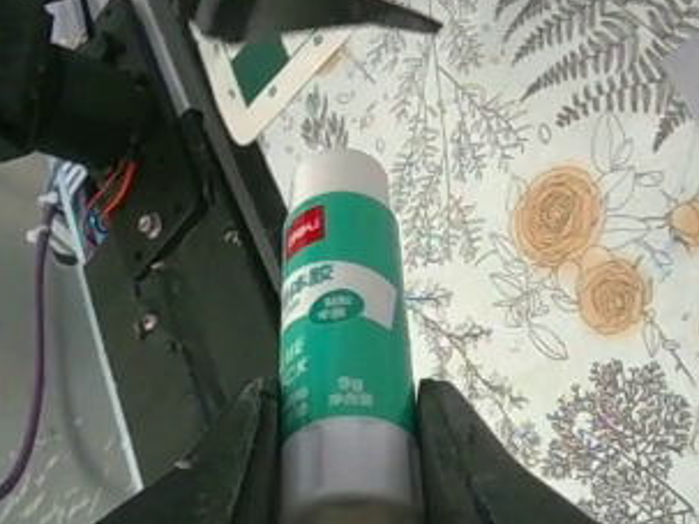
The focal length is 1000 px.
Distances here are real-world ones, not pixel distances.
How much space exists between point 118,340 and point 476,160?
0.836 ft

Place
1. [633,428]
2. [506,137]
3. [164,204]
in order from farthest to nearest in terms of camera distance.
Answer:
[164,204], [506,137], [633,428]

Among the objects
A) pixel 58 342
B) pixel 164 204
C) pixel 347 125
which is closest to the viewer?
pixel 347 125

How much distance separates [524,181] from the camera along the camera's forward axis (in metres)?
0.398

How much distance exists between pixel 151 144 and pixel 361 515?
1.603 ft

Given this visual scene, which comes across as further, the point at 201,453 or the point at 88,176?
the point at 88,176

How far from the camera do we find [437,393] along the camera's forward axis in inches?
5.27

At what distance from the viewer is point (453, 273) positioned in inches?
16.27

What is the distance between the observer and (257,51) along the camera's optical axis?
1.772 ft

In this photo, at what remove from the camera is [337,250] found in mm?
153

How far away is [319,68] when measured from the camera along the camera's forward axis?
0.502 meters

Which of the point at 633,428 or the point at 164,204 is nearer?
the point at 633,428

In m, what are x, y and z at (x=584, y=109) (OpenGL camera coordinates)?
(0.091, 0.059, -0.385)

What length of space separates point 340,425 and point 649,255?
0.824 ft

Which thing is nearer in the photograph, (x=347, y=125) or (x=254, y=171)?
(x=347, y=125)

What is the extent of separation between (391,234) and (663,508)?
8.30 inches

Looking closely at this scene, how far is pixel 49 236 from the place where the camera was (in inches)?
25.68

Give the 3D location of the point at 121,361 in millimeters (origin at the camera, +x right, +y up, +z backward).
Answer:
(-129, -56, -563)

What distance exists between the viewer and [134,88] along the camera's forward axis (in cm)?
58.5

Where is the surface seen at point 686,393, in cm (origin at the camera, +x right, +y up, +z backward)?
(11.2, -4.4, -33.1)

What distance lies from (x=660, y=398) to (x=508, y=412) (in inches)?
2.47

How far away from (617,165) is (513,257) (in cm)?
5.4

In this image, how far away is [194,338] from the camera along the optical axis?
523 mm
